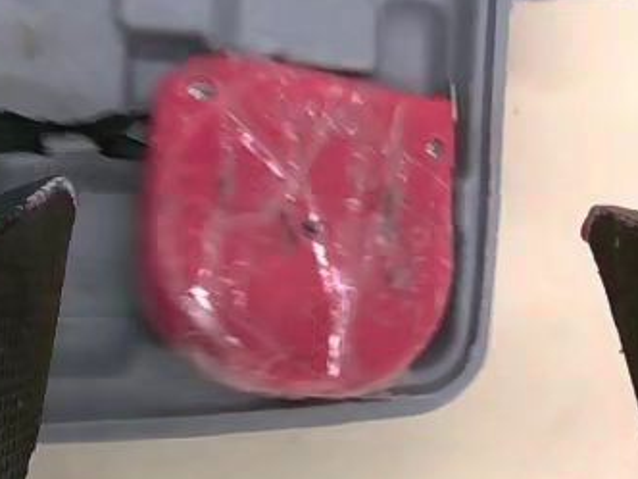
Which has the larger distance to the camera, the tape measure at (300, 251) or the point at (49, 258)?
The tape measure at (300, 251) is more distant.
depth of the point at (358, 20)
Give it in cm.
13.8 centimeters.
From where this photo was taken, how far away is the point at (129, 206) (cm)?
13.5 centimeters from the camera.
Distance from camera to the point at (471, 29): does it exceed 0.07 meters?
Yes.
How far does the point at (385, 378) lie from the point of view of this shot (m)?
Approximately 0.136 meters.
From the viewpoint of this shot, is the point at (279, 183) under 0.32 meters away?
Yes.
